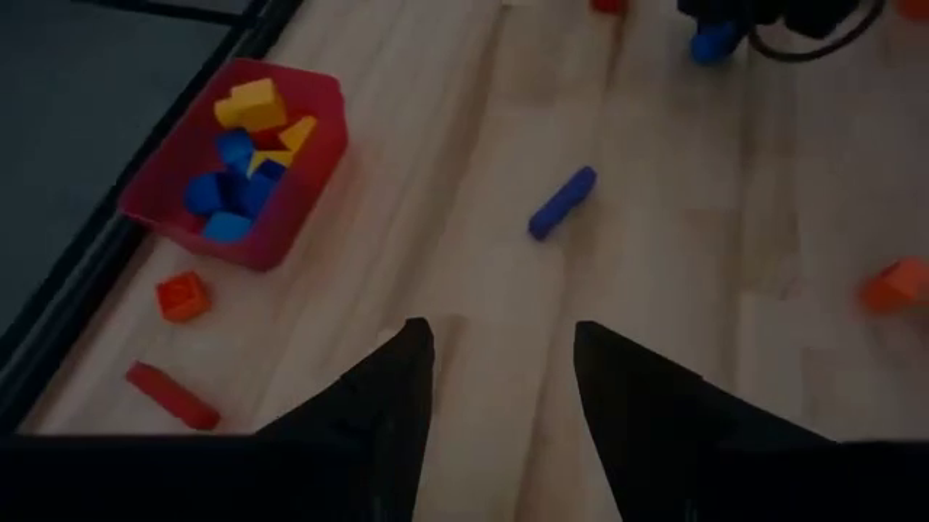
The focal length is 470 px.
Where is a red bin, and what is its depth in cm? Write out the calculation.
Pixel: (185, 157)
Edge pixels: (182, 119), (317, 196)
Size in the image = √((317 − 182)² + (196 − 119)²) = 155 px
Physical size ≈ 13.8 cm
Distance = focal length × physical size ÷ size in the image = 470 × 13.8 ÷ 155 = 41.8 cm
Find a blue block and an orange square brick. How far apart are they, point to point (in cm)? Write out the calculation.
Blue block: pixel (575, 189), depth ≈ 40.9 cm
Orange square brick: pixel (182, 290), depth ≈ 39.1 cm
Offset in the image plane ≈ 34.5 cm
Depth offset = 40.9 − 39.1 = 1.8 cm
Total distance = √(offset in the image plane² + depth offset²) = √(34.5² + 1.8²) = 34.5 cm
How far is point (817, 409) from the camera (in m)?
0.336
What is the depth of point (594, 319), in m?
0.385
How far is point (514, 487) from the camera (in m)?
0.325
